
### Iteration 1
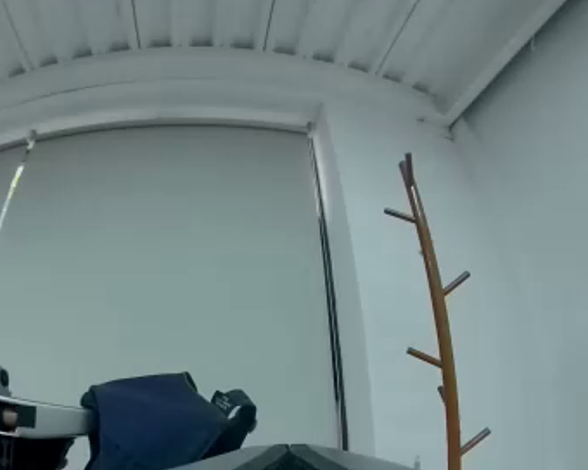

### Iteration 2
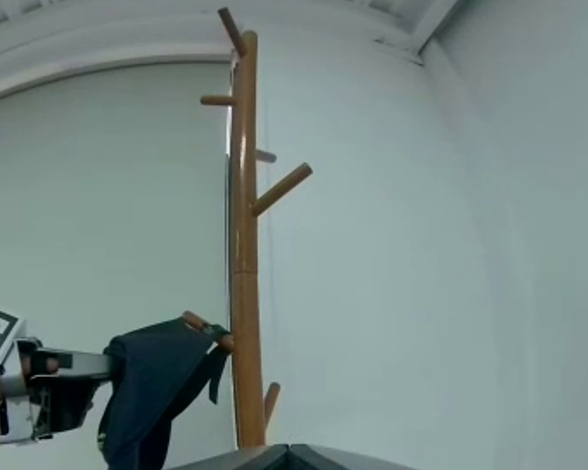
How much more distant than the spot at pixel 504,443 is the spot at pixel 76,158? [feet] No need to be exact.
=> 1 ft more distance.
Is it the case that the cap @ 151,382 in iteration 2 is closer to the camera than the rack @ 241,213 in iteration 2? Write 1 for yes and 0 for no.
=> 1
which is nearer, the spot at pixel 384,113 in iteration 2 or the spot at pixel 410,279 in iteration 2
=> The spot at pixel 410,279 in iteration 2, I think.
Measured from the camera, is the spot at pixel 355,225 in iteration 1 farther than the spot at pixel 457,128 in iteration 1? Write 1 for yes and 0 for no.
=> 0
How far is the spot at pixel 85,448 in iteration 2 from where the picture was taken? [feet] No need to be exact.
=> It's about 2 ft away.
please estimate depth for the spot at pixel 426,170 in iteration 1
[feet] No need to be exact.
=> Its depth is about 4 ft.
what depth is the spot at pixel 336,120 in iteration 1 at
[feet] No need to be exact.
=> 4 ft from the camera.
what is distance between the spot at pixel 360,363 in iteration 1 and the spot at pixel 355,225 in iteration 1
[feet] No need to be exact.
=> Approximately 2 ft.
